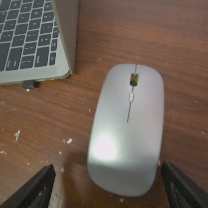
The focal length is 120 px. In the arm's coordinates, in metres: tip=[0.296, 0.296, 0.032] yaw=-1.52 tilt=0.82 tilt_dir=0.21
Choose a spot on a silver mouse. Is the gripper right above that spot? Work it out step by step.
Silver mouse: pixel (127, 129)
Where the gripper would land: (104, 171)
Offset right in the image ≈ 0.020 m
Offset up in the image ≈ 0.030 m
Image right, in the arm's axes = (cos(yaw), sin(yaw)) = (cos(-1.52), sin(-1.52)) = (0.051, -0.999)
Image up, in the arm's axes = (-sin(yaw), cos(yaw)) = (0.999, 0.051)
Move = offset right × image right + offset up × image up = 0.020 × (0.051, -0.999) + 0.030 × (0.999, 0.051) = (0.031, -0.018) m
Target = tip + move = (0.296, 0.296) + (0.031, -0.018) = (0.327, 0.278) m
Distance to move = √(0.031² + (-0.018)²) = 0.036 m
Lined up (within 0.02 m)? 0.036 ≥ 0.02, so no
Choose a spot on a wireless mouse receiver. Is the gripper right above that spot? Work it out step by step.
Wireless mouse receiver: pixel (30, 84)
Where the gripper would land: (104, 171)
Offset right in the image ≈ -0.088 m
Offset up in the image ≈ 0.082 m
Image right, in the arm's axes = (cos(yaw), sin(yaw)) = (cos(-1.52), sin(-1.52)) = (0.051, -0.999)
Image up, in the arm's axes = (-sin(yaw), cos(yaw)) = (0.999, 0.051)
Move = offset right × image right + offset up × image up = -0.088 × (0.051, -0.999) + 0.082 × (0.999, 0.051) = (0.077, 0.092) m
Target = tip + move = (0.296, 0.296) + (0.077, 0.092) = (0.373, 0.388) m
Distance to move = √(0.077² + 0.092²) = 0.120 m
Lined up (within 0.02 m)? 0.120 ≥ 0.02, so no
